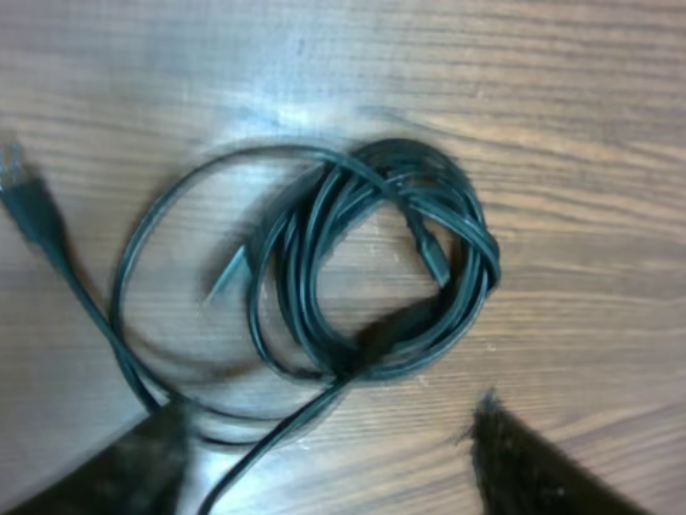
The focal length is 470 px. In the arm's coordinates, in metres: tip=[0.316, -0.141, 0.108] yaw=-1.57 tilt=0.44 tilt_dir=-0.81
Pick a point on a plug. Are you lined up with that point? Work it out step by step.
Plug: pixel (17, 193)
Going straight down, the gripper lands at: (251, 294)
Error right in the image ≈ -0.086 m
Error up in the image ≈ 0.043 m
Image right, in the arm's axes = (cos(yaw), sin(yaw)) = (cos(-1.57), sin(-1.57)) = (0.001, -1.000)
Image up, in the arm's axes = (-sin(yaw), cos(yaw)) = (1.000, 0.001)
Move = error right × image right + error up × image up = -0.086 × (0.001, -1.000) + 0.043 × (1.000, 0.001) = (0.043, 0.086) m
Target = tip + move = (0.316, -0.141) + (0.043, 0.086) = (0.359, -0.055) m
Distance to move = √(0.043² + 0.086²) = 0.096 m
Lined up (within 0.02 m)? 0.096 ≥ 0.02, so no
